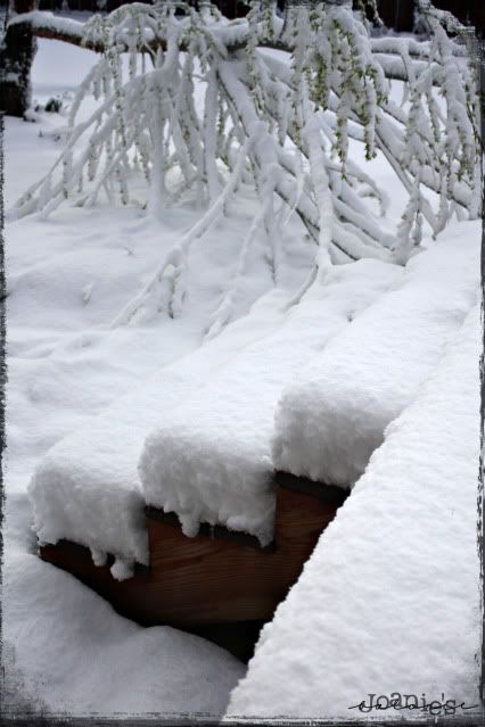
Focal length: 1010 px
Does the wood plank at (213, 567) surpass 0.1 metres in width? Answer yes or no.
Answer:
Yes.
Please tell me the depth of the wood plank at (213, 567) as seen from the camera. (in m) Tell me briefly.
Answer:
Close to 2.21 metres.
